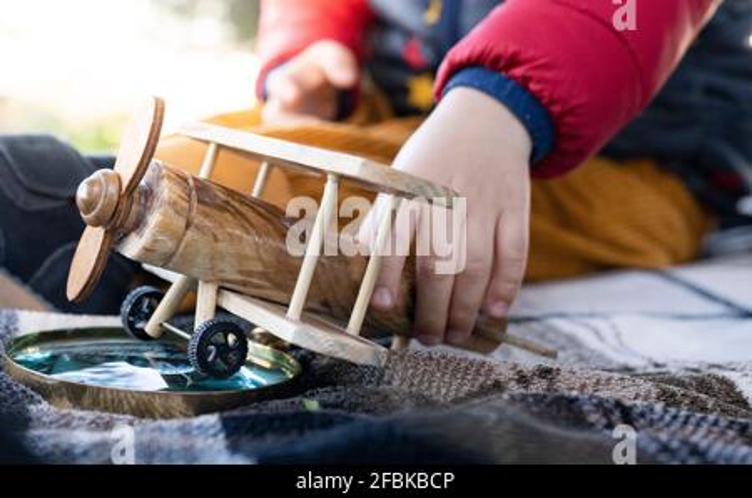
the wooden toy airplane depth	54.7cm.
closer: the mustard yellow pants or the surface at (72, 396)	The surface at (72, 396).
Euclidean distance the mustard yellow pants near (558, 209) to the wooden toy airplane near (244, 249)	39.9cm.
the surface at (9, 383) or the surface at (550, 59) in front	The surface at (9, 383).
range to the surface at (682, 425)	49.2cm.
